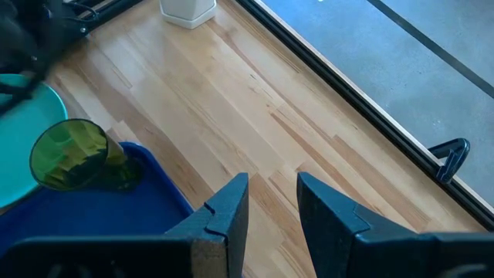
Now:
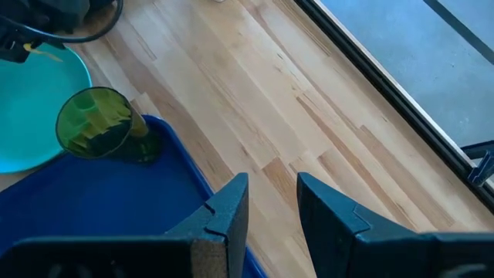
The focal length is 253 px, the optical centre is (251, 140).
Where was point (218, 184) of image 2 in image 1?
[200, 204]
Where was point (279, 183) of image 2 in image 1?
[261, 198]
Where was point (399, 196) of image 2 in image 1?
[376, 200]
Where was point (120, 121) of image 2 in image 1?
[98, 150]
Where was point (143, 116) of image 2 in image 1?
[121, 144]
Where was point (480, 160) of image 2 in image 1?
[446, 158]
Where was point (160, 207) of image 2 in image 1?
[143, 233]
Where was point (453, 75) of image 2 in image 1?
[420, 81]
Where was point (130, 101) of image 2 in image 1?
[107, 130]
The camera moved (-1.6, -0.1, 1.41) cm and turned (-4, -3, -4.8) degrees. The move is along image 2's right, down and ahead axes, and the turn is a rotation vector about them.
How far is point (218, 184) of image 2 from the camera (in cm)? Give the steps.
Same point in image 1: (200, 204)
Lens distortion: small
Corrected for the turn = (200, 204) rotated by (4, 3, 4.8) degrees = (210, 181)
Shift in x = 210 − 218 = -8 px, too small to triangulate
Depth by eye ≈ 44.0 cm
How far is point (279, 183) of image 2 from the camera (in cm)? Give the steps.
Same point in image 1: (261, 198)
Lens distortion: small
Corrected for the turn = (261, 198) rotated by (4, 3, 4.8) degrees = (270, 181)
Shift in x = 270 − 279 = -9 px, too small to triangulate
Depth by eye ≈ 44.2 cm
